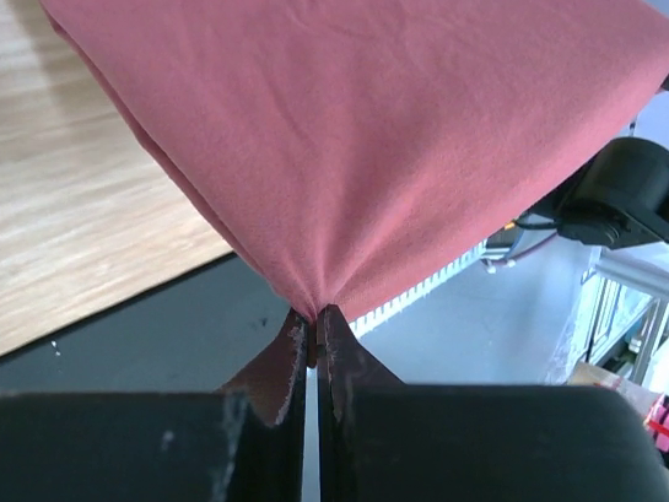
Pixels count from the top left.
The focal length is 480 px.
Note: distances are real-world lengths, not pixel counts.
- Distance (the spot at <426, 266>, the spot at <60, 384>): 21.7 centimeters
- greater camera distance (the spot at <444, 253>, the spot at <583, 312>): the spot at <583, 312>
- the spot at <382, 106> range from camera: 17.1 centimeters
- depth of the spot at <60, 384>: 25.9 centimeters
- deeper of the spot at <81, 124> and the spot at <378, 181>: the spot at <81, 124>
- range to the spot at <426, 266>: 16.1 centimeters
